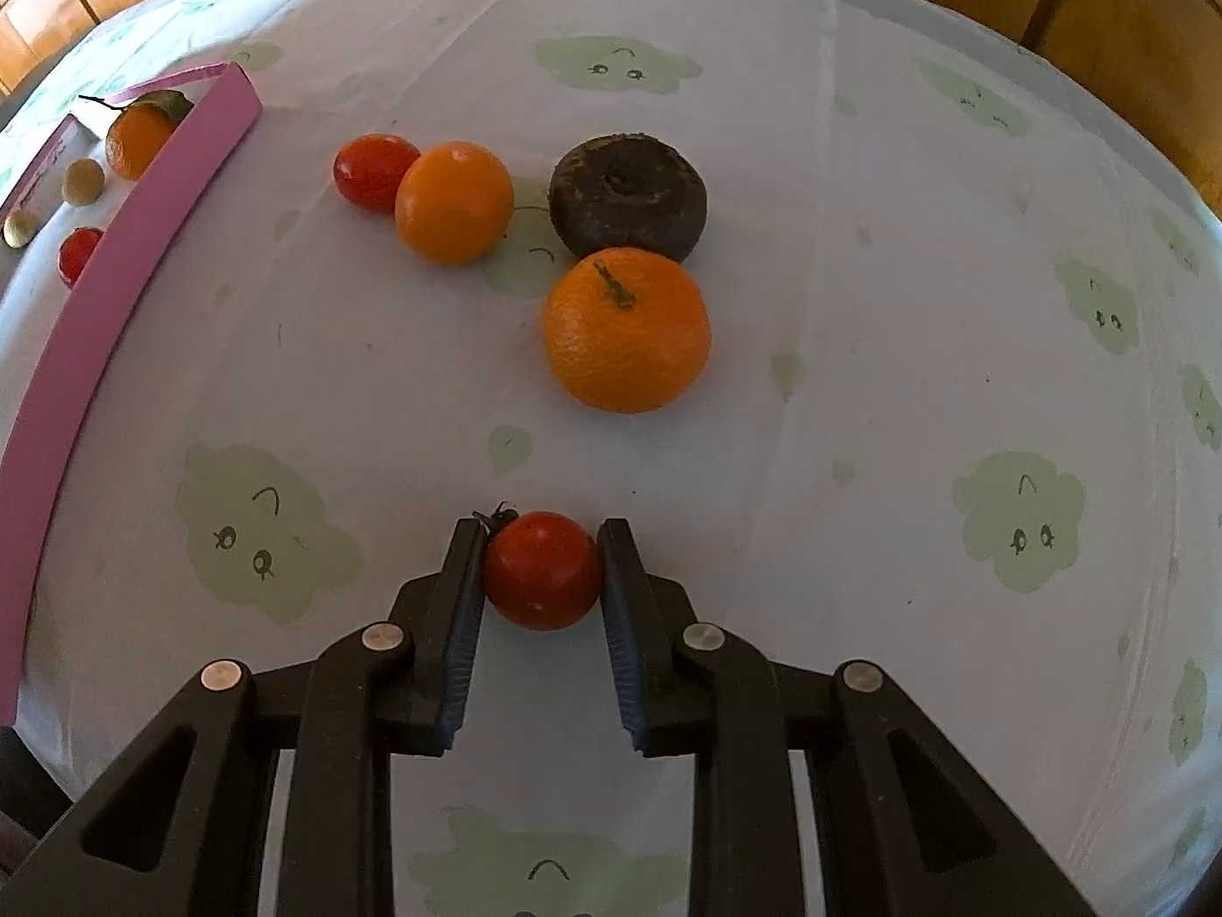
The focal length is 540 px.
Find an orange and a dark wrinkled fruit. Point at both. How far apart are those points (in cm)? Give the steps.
Orange: at (627, 331), depth ≈ 11.2 cm
Dark wrinkled fruit: at (622, 190), depth ≈ 13.7 cm
Offset across the image ≈ 4.2 cm
Depth offset = 13.7 − 11.2 = 2.5 cm
Distance = √(offset across the image² + depth offset²) = √(4.2² + 2.5²) = 4.9 cm
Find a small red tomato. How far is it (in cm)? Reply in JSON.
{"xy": [544, 560], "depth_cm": 10.7}
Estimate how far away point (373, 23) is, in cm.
22.5
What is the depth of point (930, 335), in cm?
13.6
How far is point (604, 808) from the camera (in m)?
0.10
